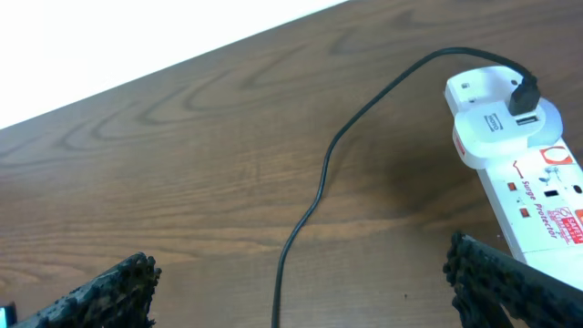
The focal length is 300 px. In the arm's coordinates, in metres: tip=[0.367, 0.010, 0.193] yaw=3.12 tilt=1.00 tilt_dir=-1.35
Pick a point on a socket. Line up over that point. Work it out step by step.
Socket: at (533, 195)
Spot straight below the gripper: (367, 311)
Offset right in the image ≈ 0.141 m
Offset up in the image ≈ 0.077 m
Image right, in the arm's axes = (cos(yaw), sin(yaw)) = (cos(3.12), sin(3.12)) = (-1.000, 0.022)
Image up, in the arm's axes = (-sin(yaw), cos(yaw)) = (-0.022, -1.000)
Move = offset right * image right + offset up * image up = 0.141 * (-1.000, 0.022) + 0.077 * (-0.022, -1.000) = (-0.143, -0.074) m
Target = tip + move = (0.367, 0.010) + (-0.143, -0.074) = (0.224, -0.064) m
Length of the move = sqrt((-0.143)^2 + (-0.074)^2) = 0.161 m
Lined up already (within 0.02 m)? 0.161 >= 0.02, so no
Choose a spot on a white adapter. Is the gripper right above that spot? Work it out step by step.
White adapter: at (492, 105)
Spot straight below the gripper: (367, 311)
Offset right in the image ≈ 0.126 m
Offset up in the image ≈ 0.144 m
Image right, in the arm's axes = (cos(yaw), sin(yaw)) = (cos(3.12), sin(3.12)) = (-1.000, 0.022)
Image up, in the arm's axes = (-sin(yaw), cos(yaw)) = (-0.022, -1.000)
Move = offset right * image right + offset up * image up = 0.126 * (-1.000, 0.022) + 0.144 * (-0.022, -1.000) = (-0.129, -0.141) m
Target = tip + move = (0.367, 0.010) + (-0.129, -0.141) = (0.238, -0.131) m
Length of the move = sqrt((-0.129)^2 + (-0.141)^2) = 0.191 m
Lined up (within 0.02 m)? 0.191 >= 0.02, so no
